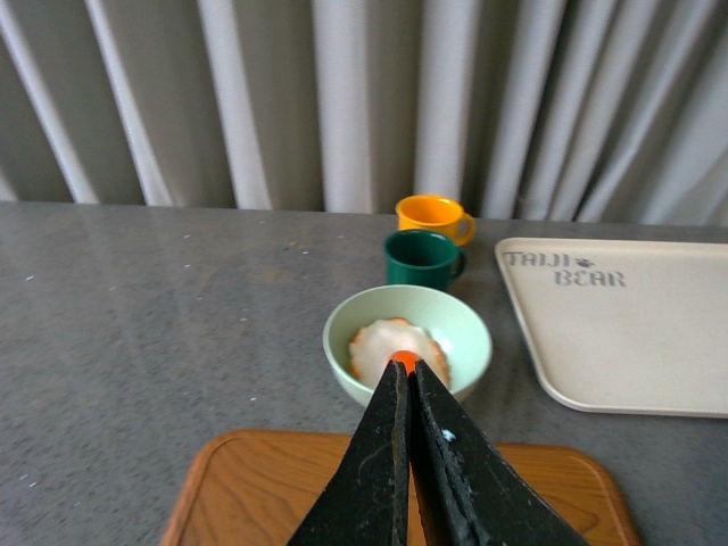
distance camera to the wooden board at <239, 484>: 29.7 cm
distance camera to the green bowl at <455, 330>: 39.0 cm
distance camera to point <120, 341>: 43.0 cm
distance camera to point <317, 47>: 52.6 cm
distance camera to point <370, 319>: 40.3 cm
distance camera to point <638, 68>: 52.2 cm
